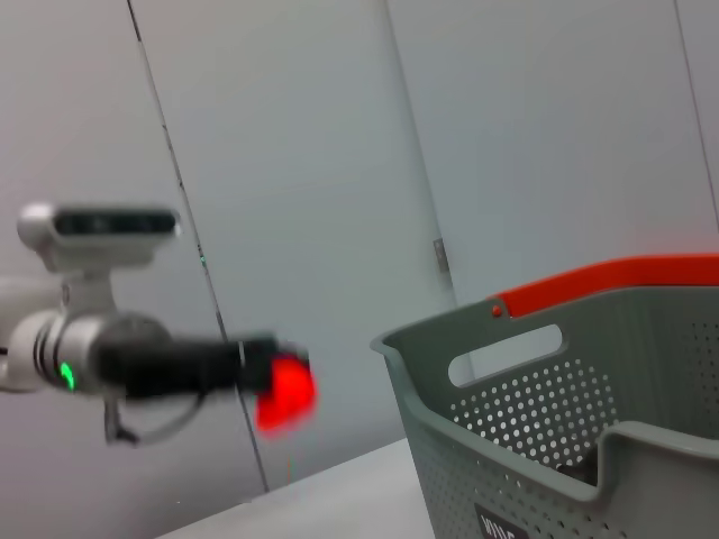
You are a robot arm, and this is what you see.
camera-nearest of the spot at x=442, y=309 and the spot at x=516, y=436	The spot at x=516, y=436
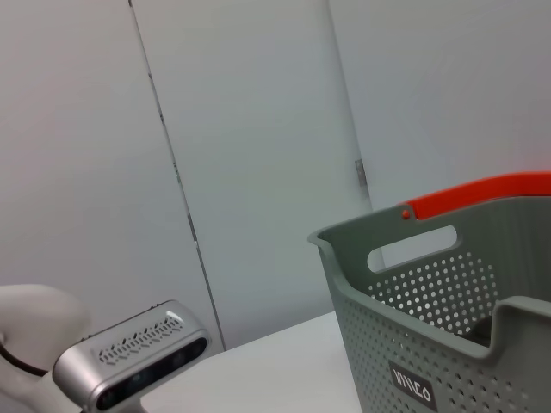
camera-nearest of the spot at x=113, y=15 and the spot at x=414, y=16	The spot at x=414, y=16
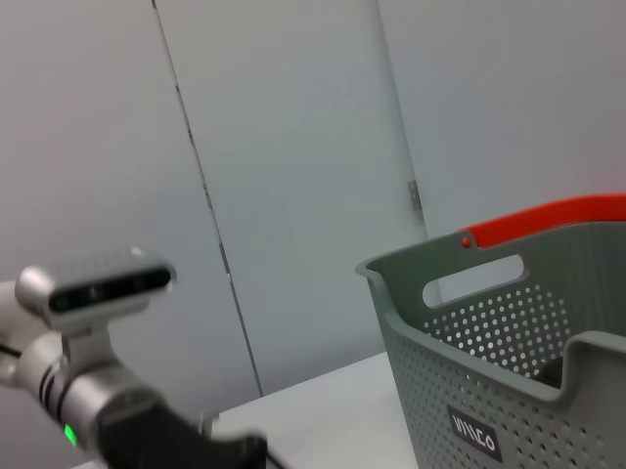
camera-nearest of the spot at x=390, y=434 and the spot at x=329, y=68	The spot at x=390, y=434
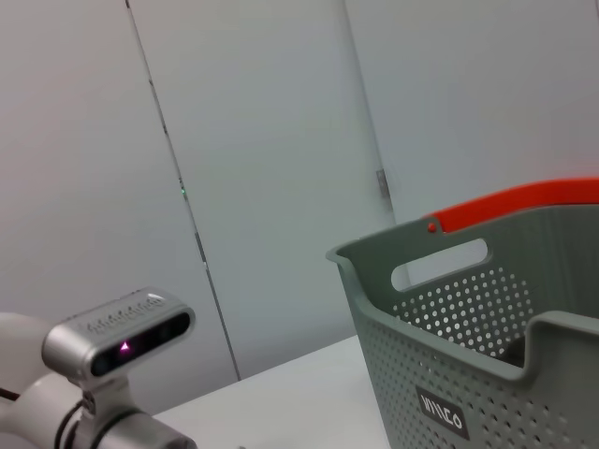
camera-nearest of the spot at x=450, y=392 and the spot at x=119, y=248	The spot at x=450, y=392
